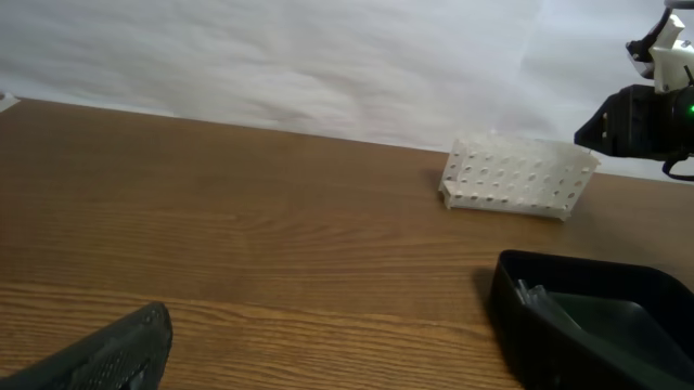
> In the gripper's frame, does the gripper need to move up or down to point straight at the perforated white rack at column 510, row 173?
down
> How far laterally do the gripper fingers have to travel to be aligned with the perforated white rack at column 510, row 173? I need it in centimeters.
20.1 centimeters right
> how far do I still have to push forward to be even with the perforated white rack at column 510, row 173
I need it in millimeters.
369 millimeters
